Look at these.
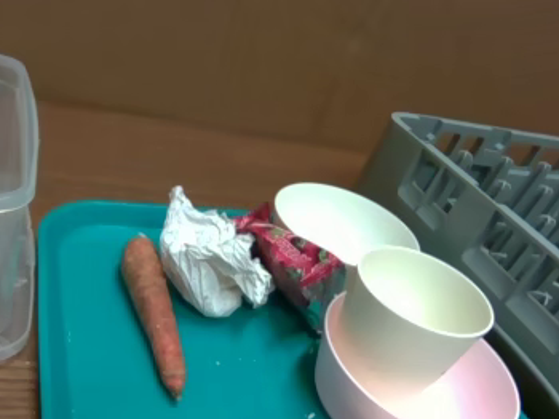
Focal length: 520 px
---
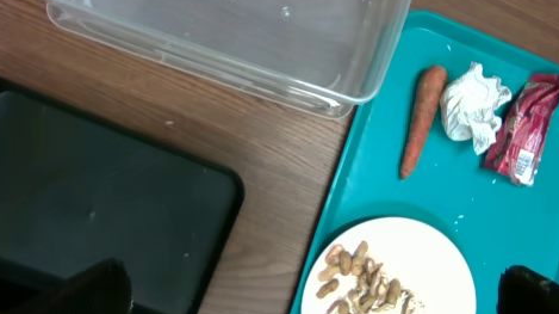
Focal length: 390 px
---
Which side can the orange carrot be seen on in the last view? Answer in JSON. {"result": "right"}
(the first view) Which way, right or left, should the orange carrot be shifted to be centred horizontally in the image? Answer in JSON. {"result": "right"}
